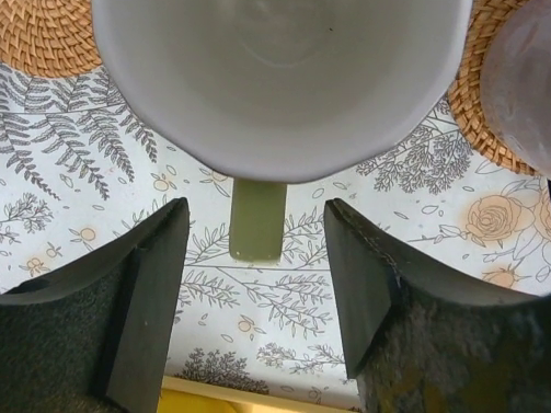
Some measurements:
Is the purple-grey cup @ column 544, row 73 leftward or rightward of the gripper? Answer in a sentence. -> For alignment with the purple-grey cup @ column 544, row 73, the direction of travel is right.
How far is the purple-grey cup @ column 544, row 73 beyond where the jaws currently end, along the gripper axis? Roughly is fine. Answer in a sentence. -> Ignoring sideways offset, the purple-grey cup @ column 544, row 73 is ahead of the fingertips along the approach axis by 0.03 meters.
